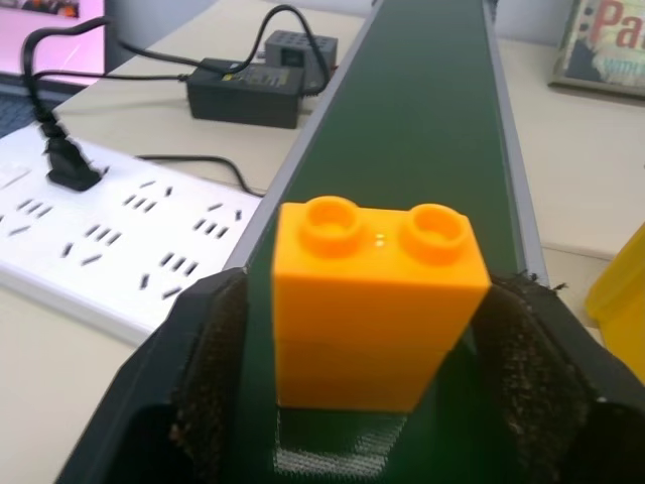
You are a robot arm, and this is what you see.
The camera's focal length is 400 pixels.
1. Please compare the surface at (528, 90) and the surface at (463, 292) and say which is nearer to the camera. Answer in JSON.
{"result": "surface at (463, 292)"}
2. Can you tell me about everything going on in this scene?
An orange toy block with two round studs sits between two dark gripper fingers, over a long dark green strip with grey edges. To the left there is a white power strip with a black plug in it, along with black cables and a black power adapter on a pale desk. Part of a screen shows at the top left, a cover with large red lettering at the top right, and something yellow at the right edge.
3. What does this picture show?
It shows an orange toy block between a gripper's dark fingers, above a dark green strip on a pale desk with a power strip and cables nearby.
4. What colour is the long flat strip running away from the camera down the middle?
The long flat strip is dark green.
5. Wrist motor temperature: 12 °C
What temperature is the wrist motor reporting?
The wrist motor is reporting 12 °C.
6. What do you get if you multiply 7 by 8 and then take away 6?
You get 50.
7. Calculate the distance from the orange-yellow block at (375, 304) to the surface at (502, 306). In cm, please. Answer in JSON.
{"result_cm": 3.1}
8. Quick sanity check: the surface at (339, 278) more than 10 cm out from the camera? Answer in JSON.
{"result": false}
